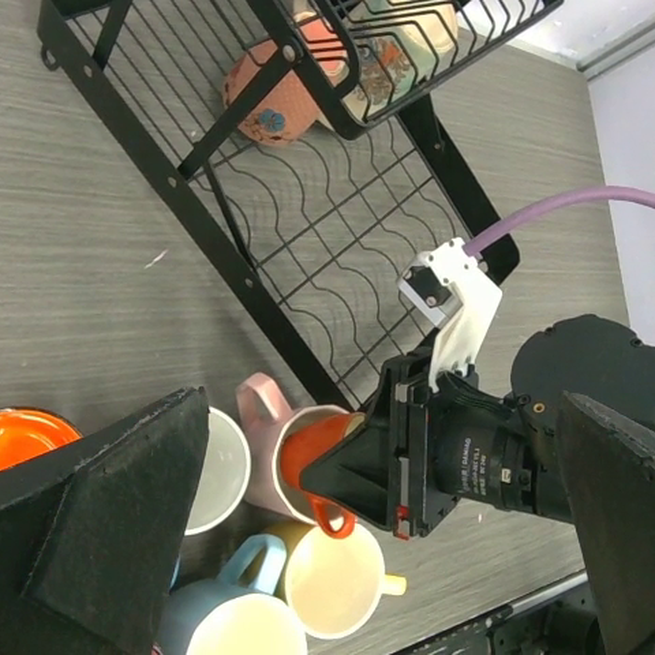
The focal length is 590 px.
**Question:** From the camera's view, can you rule out the light blue mug near (223, 617) being to the left of the yellow mug near (336, 583)?
A) yes
B) no
**Answer:** B)

**Question:** If I exchange the positions of the light blue mug near (223, 617) and the yellow mug near (336, 583), which way does the yellow mug near (336, 583) travel in this photo, right or left?
A) right
B) left
**Answer:** B)

**Question:** When listing objects in order starting from the image's left edge, does the pink mug near (272, 419) come before or after the gripper?
A) after
B) before
**Answer:** B)

**Question:** Ranking the objects by how close they appear to the image's bottom edge, closest first, does the yellow mug near (336, 583) rank above the pink mug near (272, 419)?
A) no
B) yes
**Answer:** B)

